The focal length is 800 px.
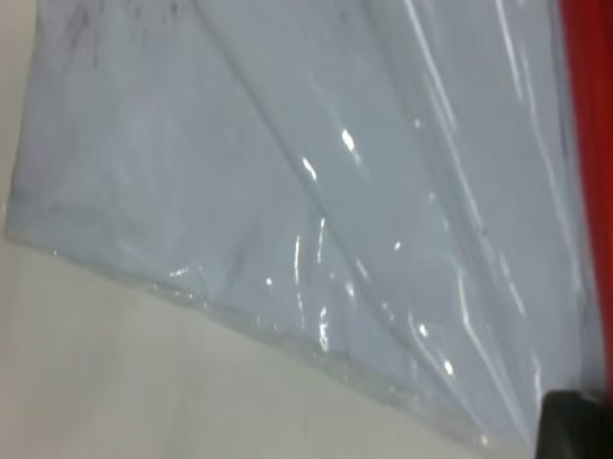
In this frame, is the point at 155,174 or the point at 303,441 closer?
the point at 303,441

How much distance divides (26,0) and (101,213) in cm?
8.5

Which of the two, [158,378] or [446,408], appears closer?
[446,408]

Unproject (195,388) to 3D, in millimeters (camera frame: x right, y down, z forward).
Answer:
(-28, 40, 200)

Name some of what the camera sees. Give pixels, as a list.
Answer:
- red zipper (603,147)
- bag (276,147)

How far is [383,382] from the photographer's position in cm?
16.9

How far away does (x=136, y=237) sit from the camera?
222 millimetres

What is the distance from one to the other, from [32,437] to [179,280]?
3.03 inches

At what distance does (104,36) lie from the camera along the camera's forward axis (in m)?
0.236

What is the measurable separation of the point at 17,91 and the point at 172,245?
0.093 m

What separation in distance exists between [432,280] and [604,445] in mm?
61

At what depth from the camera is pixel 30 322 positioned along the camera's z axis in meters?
0.248

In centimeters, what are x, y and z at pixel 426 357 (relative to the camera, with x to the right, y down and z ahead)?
(2.4, 2.6, 16.2)

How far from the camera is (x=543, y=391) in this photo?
14.5cm

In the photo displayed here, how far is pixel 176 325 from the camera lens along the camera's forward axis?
0.209 m

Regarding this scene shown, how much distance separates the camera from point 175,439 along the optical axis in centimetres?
20.3

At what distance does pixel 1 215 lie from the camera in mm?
264
